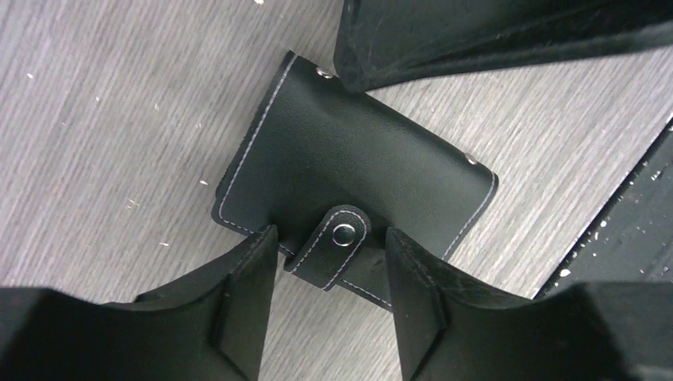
Input: Please tell me the depth of the point at (558, 304) as seen from the camera. Roughly is fine. Tell me briefly.
Output: 38 mm from the camera.
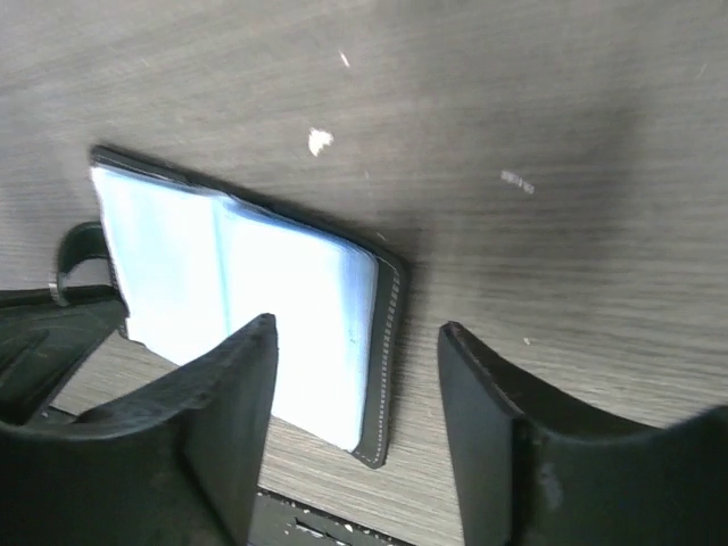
Input: Please tell me the depth of the point at (543, 389) as seen from the camera. Roughly is fine. Tell me briefly.
Output: 92 mm from the camera.
